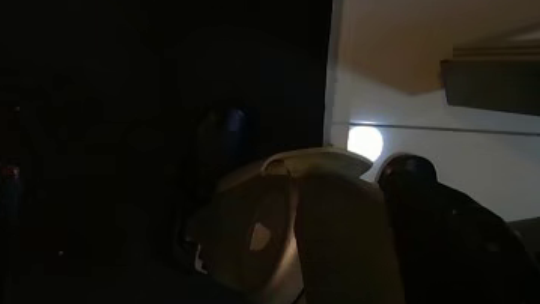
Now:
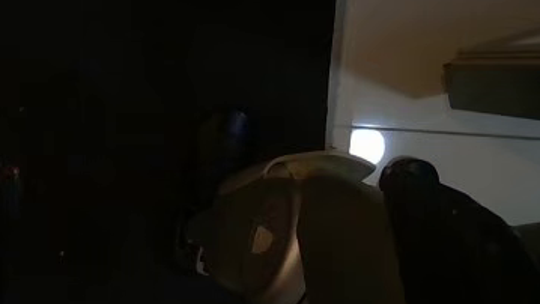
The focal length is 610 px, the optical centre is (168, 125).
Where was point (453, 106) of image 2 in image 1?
[450, 102]
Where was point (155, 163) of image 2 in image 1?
[154, 161]
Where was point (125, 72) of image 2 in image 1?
[123, 71]
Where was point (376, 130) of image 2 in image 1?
[374, 127]
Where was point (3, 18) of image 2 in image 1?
[1, 18]
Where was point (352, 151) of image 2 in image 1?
[350, 148]
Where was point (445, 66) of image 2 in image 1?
[442, 63]
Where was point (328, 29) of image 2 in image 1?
[325, 26]
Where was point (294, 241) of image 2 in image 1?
[291, 238]
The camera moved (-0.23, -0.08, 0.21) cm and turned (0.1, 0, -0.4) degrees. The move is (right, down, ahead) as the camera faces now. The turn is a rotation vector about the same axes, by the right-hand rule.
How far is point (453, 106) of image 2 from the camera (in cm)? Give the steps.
In image 1: (450, 102)
Lens distortion: small
With the camera's turn undone = (450, 102) rotated by (-0.1, 0, 0.4) degrees = (450, 105)
Shift in x = 450 − 453 = -3 px, too small to triangulate
Depth ≈ 66.6 cm
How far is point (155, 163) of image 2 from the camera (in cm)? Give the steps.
In image 1: (154, 161)
Lens distortion: small
With the camera's turn undone = (154, 161) rotated by (-0.1, 0, 0.4) degrees = (154, 162)
Shift in x = 154 − 155 = -1 px, too small to triangulate
Depth ≈ 65.1 cm
